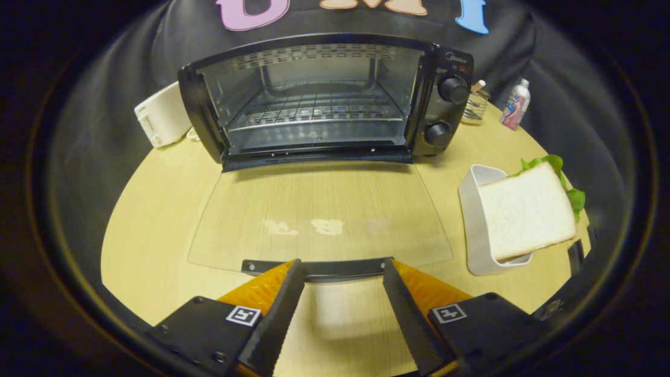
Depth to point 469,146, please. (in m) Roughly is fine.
0.30 m.
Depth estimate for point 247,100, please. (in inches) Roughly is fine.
11 in.
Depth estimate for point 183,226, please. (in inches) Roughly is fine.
8 in.
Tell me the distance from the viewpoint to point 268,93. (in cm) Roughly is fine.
36 cm.
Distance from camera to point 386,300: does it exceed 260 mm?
No.
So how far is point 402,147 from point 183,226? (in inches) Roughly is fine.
13 in.
